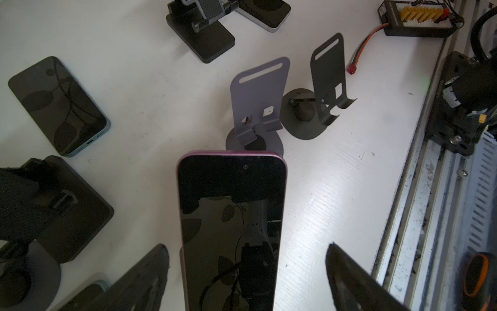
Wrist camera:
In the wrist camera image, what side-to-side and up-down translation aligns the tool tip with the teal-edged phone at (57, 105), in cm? left: 27.0 centimetres / up: 3.5 centimetres
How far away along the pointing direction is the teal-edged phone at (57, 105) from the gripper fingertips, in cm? 18.6 centimetres
